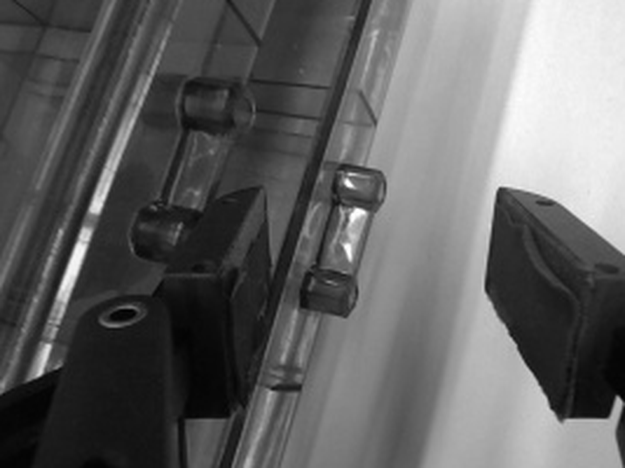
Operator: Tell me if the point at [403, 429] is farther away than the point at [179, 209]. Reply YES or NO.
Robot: YES
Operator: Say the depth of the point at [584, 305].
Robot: 2.7 inches
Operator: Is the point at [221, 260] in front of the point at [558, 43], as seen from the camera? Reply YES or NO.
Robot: YES
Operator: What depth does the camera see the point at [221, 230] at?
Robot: 3.3 inches
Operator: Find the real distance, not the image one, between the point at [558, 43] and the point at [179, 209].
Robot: 5.6 inches
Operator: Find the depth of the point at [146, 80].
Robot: 3.3 inches
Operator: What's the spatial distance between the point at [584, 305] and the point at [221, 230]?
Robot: 2.2 inches
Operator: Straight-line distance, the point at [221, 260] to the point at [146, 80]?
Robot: 1.3 inches
